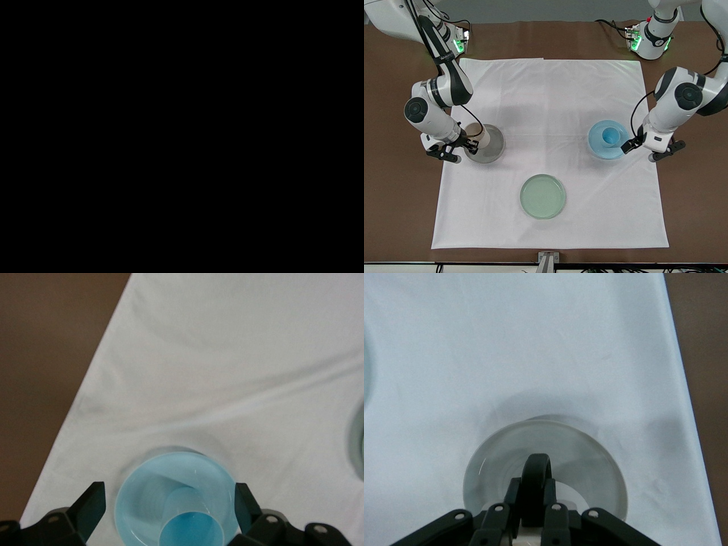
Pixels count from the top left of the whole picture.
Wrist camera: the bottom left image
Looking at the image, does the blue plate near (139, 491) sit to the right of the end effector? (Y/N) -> N
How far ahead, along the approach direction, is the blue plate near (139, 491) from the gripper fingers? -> 15.3 centimetres
